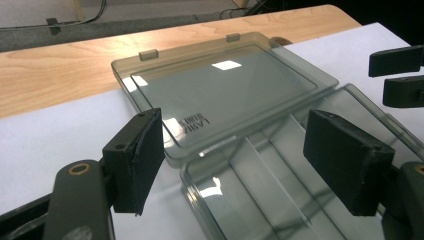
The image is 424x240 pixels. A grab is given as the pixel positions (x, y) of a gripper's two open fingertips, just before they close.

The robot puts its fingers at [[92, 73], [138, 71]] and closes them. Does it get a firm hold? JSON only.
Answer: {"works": true}

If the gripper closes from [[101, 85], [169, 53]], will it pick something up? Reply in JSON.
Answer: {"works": true}

